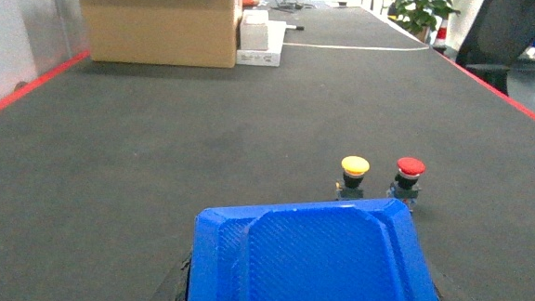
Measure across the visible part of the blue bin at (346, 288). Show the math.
True span: about 4.7 cm
Edges: (188, 288), (434, 288)
Span in pixels = 434 - 188 = 246 px
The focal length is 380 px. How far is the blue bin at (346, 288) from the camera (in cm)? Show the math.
Distance = focal length * true span / span in pixels = 380 * 4.7 / 246 = 7.3 cm
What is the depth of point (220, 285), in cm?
6.9
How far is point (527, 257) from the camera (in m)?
0.496
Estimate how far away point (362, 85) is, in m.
1.086
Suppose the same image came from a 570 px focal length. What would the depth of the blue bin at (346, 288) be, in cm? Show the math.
Distance = focal length * true span / span in pixels = 570 * 4.7 / 246 = 10.9 cm
